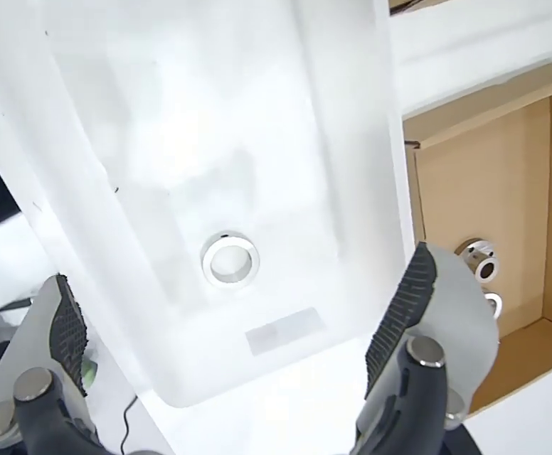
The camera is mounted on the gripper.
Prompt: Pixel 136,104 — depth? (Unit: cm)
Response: 24.7

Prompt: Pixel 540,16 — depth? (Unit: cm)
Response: 32.4

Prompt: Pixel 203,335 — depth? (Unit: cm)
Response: 29.6

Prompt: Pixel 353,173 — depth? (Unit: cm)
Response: 31.2

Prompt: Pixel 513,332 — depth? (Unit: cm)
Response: 44.8

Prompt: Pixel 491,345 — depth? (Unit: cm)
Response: 8.6

